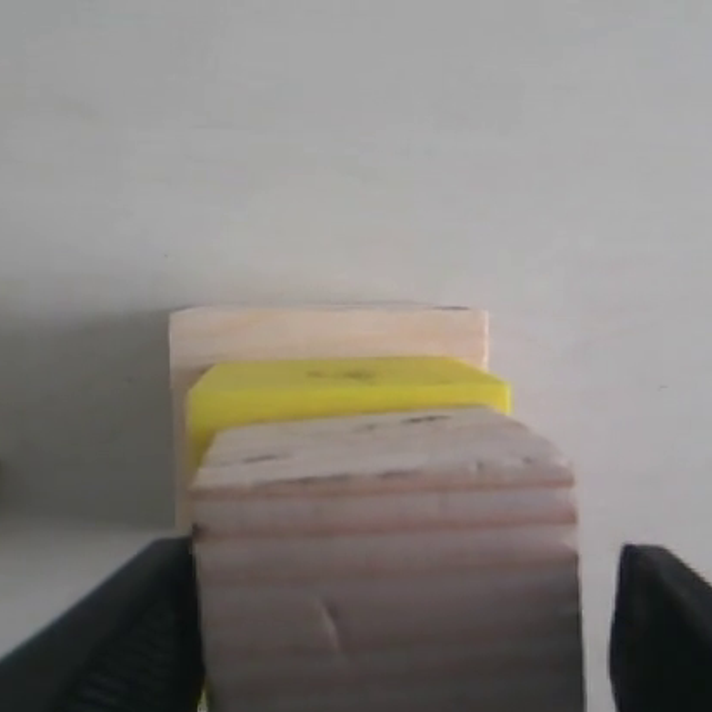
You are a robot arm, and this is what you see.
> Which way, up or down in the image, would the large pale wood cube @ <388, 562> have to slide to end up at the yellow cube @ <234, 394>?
Up.
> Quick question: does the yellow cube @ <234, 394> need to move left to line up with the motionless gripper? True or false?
False.
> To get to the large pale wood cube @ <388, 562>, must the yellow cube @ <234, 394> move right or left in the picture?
Right.
